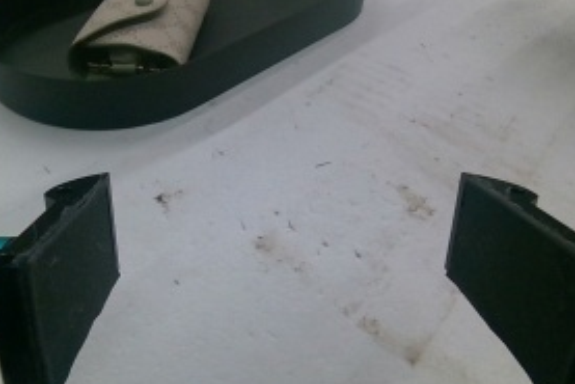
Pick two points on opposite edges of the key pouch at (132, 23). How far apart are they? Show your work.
Physical size: about 5.7 cm
Opposite edges: (96, 10), (191, 45)
Size in pixels = sqrt((191 - 96)^2 + (45 - 10)^2) = 101 px
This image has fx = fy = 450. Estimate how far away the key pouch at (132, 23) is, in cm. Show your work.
Depth = focal length * physical size / size in pixels = 450 * 5.7 / 101 = 25.4 cm
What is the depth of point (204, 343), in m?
0.16
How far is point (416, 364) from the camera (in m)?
0.16
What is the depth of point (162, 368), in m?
0.15
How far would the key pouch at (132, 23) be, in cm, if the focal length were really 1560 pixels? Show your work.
Depth = focal length * physical size / size in pixels = 1560 * 5.7 / 101 = 88.0 cm
